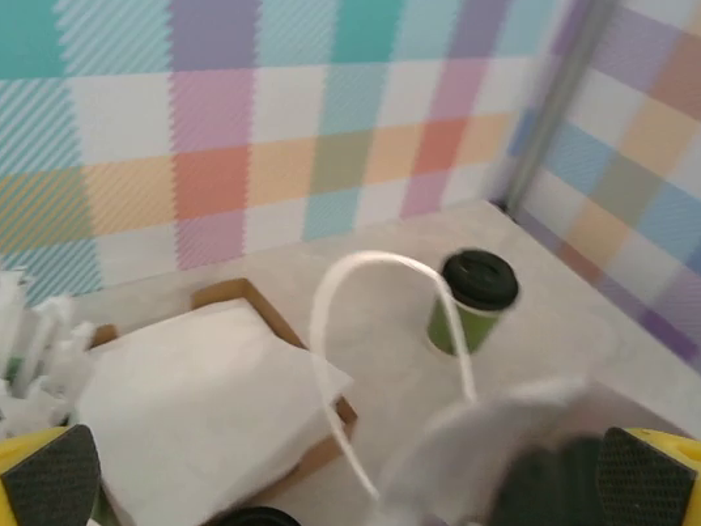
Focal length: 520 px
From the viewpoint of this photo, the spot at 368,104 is 64 centimeters away.
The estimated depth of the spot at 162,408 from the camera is 45 centimeters.
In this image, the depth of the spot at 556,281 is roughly 77 centimeters.
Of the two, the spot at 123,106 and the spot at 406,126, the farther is the spot at 406,126.
